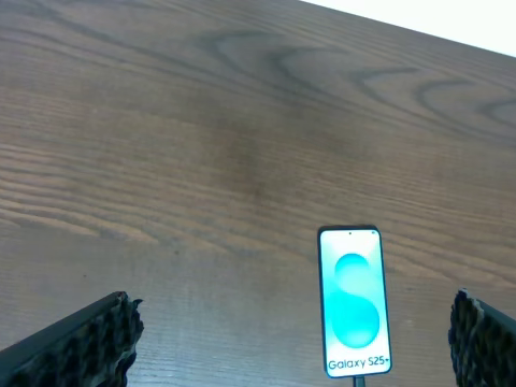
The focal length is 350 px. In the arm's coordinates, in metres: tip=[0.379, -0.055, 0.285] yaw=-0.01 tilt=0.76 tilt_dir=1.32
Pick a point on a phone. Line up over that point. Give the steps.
Phone: pixel (356, 340)
Where the gripper would land: (234, 299)
Gap right in the image ≈ 0.132 m
Gap up in the image ≈ -0.043 m
Image right, in the arm's axes = (cos(yaw), sin(yaw)) = (cos(-0.01), sin(-0.01)) = (1.000, -0.010)
Image up, in the arm's axes = (-sin(yaw), cos(yaw)) = (0.010, 1.000)
Move = gap right * image right + gap up * image up = 0.132 * (1.000, -0.010) + (-0.043) * (0.010, 1.000) = (0.132, -0.044) m
Goal = tip + move = (0.379, -0.055) + (0.132, -0.044) = (0.511, -0.099) m
Length of the move = sqrt(0.132^2 + (-0.044)^2) = 0.139 m
Lined up to begin with (within 0.02 m)? 0.139 >= 0.02, so no
